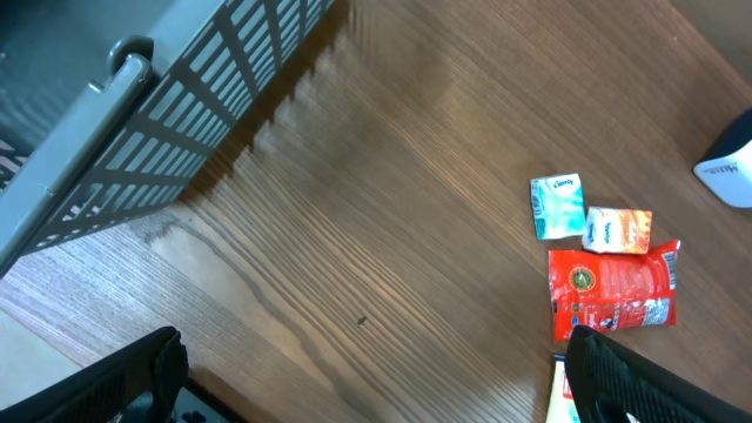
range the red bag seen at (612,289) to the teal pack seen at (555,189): 0.138m
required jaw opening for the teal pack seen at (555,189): 0.055m
